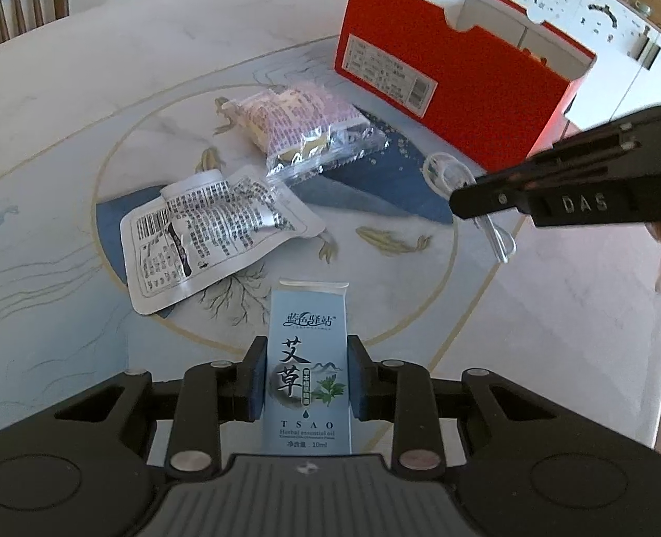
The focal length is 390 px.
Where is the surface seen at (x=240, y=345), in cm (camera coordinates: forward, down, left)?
(18.2, 3.7, 4.3)

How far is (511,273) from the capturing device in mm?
249

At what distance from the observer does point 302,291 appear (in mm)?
153

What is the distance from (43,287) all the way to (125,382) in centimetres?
13.8

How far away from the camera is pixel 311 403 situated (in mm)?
126

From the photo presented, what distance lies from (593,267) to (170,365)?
0.32 meters

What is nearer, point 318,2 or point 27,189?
point 27,189

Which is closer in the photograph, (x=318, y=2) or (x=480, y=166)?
(x=480, y=166)

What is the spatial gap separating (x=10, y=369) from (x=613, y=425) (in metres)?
0.36

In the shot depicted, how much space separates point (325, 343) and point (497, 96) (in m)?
0.24

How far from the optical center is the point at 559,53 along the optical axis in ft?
1.31

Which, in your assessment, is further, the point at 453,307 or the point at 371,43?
the point at 371,43

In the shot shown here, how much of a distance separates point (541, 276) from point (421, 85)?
18.5 cm

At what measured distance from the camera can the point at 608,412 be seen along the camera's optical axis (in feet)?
0.66

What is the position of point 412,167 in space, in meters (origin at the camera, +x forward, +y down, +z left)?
(0.288, -0.076, -0.063)

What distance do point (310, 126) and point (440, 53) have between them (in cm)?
14.3

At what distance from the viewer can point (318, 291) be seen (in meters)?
0.15

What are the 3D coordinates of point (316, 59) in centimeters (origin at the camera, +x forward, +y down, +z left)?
(36.4, -21.5, 1.2)

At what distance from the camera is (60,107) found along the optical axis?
0.25 meters

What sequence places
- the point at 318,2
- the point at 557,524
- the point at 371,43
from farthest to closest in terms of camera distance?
the point at 318,2 > the point at 371,43 > the point at 557,524

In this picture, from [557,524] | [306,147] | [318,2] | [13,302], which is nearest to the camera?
[557,524]

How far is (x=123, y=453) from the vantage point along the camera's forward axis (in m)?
0.06

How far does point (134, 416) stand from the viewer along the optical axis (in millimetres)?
73
